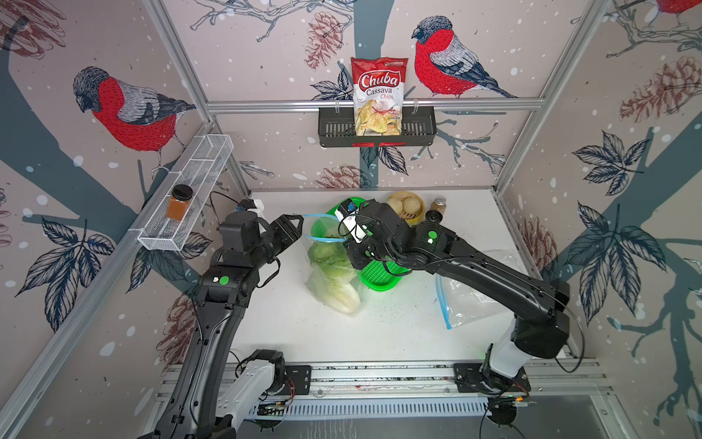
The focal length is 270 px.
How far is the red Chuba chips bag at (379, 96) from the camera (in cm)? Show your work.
Edges: (379, 57), (379, 136)
Physical span ≈ 24.6 cm
Span in pixels = 136 - 57 = 79 px
Depth = focal length · physical span / span in pixels = 270 · 24.6 / 79 = 84.1 cm
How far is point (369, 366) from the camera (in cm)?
77.8
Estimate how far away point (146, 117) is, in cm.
72.2
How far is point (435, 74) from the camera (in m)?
0.910
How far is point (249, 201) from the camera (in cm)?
62.0
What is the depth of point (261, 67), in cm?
88.0
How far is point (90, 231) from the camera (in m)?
0.569
